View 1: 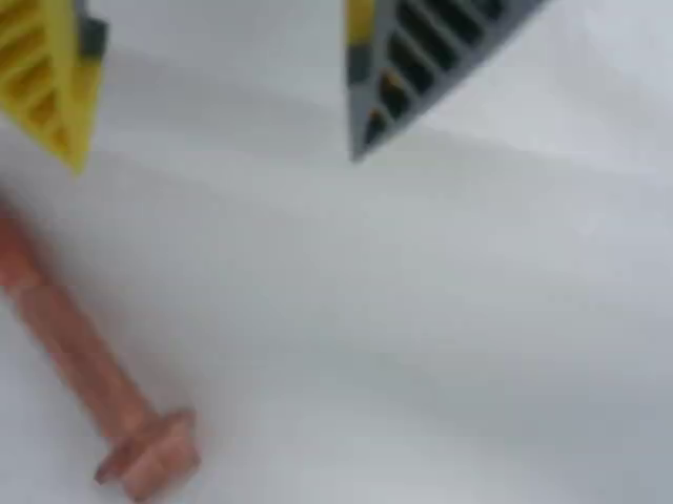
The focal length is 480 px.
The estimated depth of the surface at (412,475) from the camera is 18.0 cm.
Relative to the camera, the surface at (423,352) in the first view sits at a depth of 18.4 cm.
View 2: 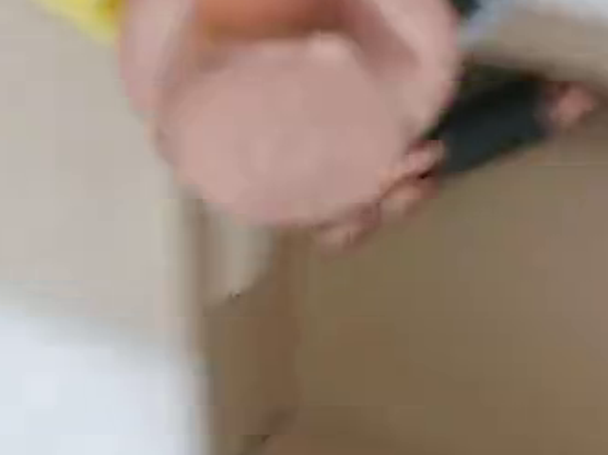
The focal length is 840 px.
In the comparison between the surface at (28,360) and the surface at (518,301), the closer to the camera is the surface at (518,301).
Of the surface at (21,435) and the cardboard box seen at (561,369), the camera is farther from the surface at (21,435).
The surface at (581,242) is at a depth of 31.4 cm.
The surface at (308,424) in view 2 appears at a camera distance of 37.4 cm.
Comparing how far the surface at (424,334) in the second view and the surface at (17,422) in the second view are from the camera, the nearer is the surface at (424,334) in the second view.
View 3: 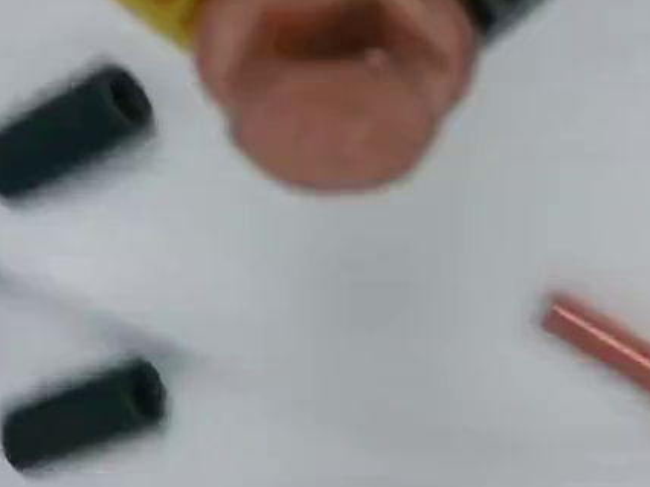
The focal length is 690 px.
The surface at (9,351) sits 27.5 cm from the camera.
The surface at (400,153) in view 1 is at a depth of 19.0 cm.
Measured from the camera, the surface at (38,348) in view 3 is 27.6 cm away.
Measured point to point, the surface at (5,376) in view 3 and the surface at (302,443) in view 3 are 11.6 cm apart.
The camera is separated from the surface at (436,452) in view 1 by 18.2 cm.
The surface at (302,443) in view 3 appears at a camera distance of 26.7 cm.
